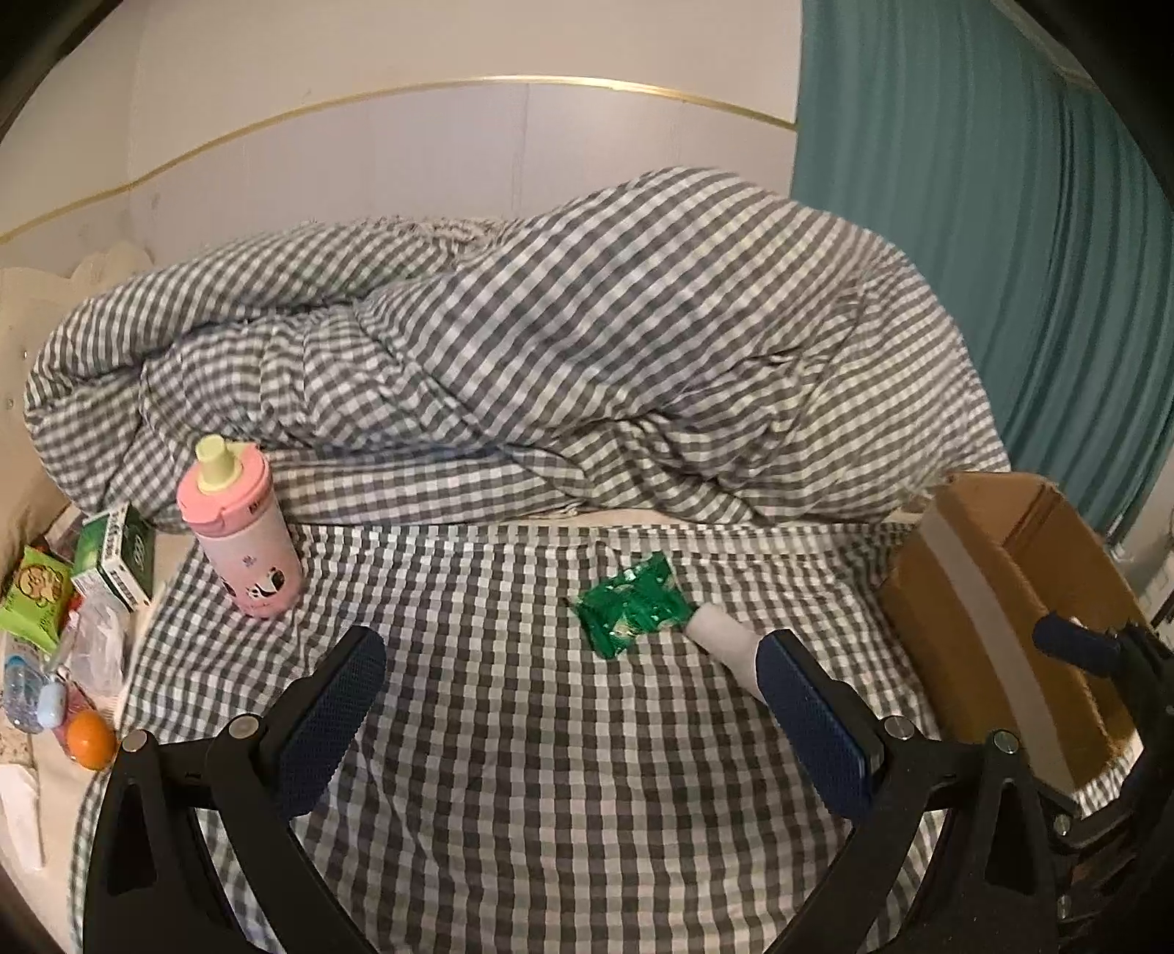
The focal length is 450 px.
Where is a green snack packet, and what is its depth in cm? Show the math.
Position in the image: (637, 601)
Opposite edges: (587, 633), (675, 585)
Size in the image = sqrt((675 - 587)^2 + (633 - 585)^2) = 100 px
True size: about 7.8 cm
Depth = focal length * true size / size in the image = 450 * 7.8 / 100 = 35.1 cm
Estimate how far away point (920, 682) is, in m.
0.274
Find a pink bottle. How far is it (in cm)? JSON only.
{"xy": [230, 508], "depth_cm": 25.0}
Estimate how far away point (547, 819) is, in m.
0.222
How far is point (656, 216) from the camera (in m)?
0.294
